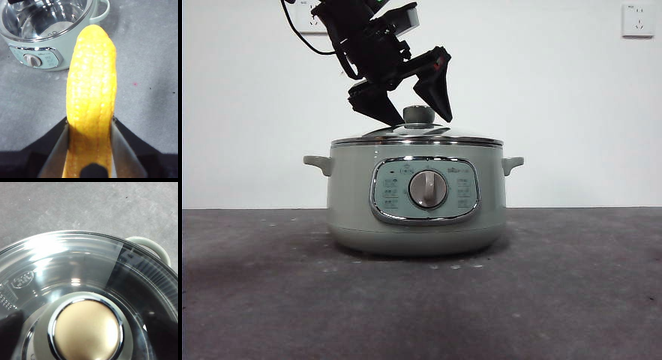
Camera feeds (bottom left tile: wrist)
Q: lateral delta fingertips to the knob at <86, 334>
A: 0.2 cm to the right
